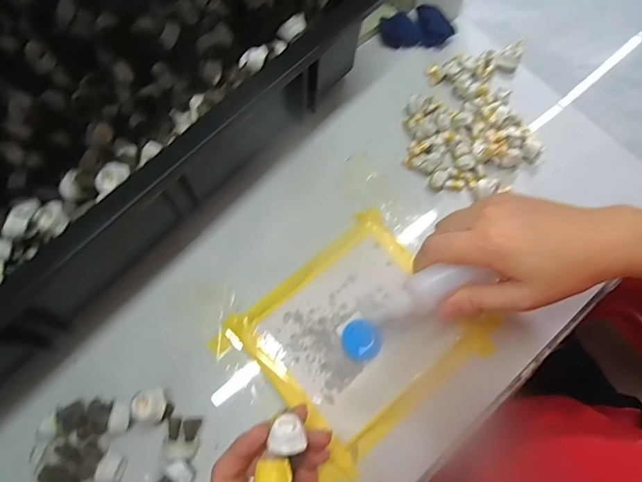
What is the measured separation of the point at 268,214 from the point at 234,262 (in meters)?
0.052

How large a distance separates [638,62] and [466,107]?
0.195 metres

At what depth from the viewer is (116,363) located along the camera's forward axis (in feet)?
0.993

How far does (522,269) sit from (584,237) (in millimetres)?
42

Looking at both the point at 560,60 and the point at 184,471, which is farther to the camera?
the point at 560,60

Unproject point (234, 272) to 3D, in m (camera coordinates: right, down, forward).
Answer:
(-0.072, 0.026, 0.347)

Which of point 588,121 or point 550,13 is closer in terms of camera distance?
point 588,121

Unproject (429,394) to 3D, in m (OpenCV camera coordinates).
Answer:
(0.081, 0.115, 0.316)

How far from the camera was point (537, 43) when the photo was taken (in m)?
0.429

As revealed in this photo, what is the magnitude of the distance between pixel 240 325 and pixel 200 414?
0.067 m

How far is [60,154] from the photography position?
33.5 centimetres

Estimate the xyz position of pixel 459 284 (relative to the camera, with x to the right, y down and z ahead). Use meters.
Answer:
(0.090, 0.028, 0.274)

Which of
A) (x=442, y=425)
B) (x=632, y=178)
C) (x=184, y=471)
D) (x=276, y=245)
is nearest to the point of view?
(x=184, y=471)

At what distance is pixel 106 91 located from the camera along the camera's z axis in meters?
0.342

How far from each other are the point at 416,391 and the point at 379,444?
0.152 feet

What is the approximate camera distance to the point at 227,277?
34.4cm

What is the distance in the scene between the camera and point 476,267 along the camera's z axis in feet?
0.889

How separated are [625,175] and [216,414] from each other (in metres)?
0.426

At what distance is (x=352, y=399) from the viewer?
308 millimetres

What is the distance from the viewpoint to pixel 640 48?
42.2 centimetres

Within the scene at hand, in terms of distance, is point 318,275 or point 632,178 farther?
point 632,178

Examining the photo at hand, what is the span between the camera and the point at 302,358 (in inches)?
12.47

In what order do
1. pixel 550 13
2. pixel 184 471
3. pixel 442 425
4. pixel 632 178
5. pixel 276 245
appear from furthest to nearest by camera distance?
pixel 550 13 → pixel 632 178 → pixel 276 245 → pixel 442 425 → pixel 184 471
